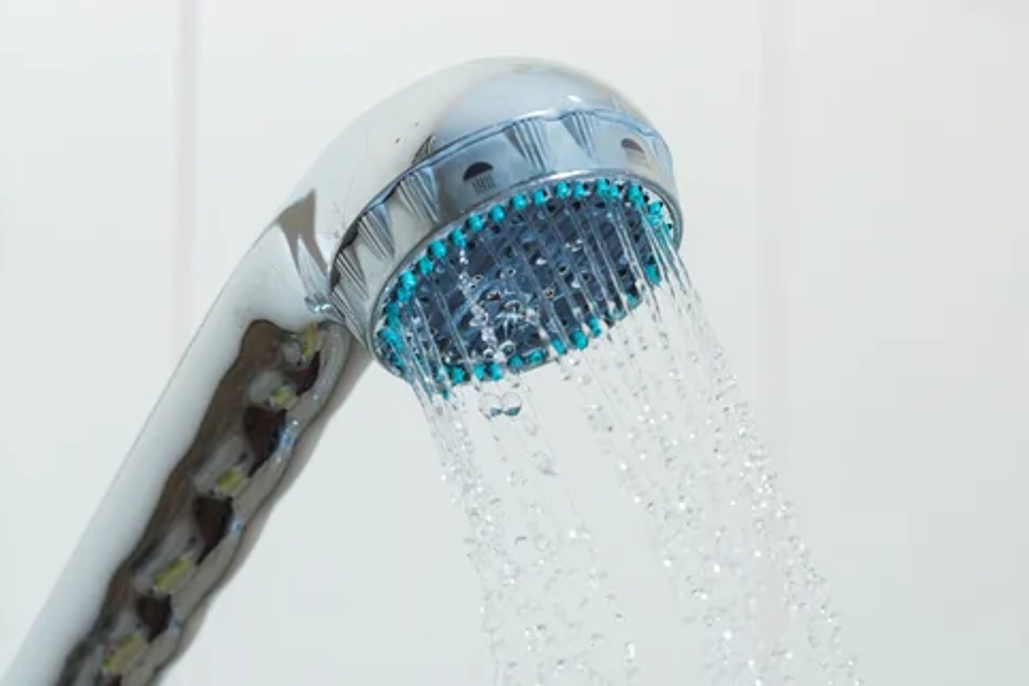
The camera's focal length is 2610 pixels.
estimated width of the shower head nozzle near <499, 218>	8 cm.
the shower head nozzle near <499, 218> camera range	56 cm.
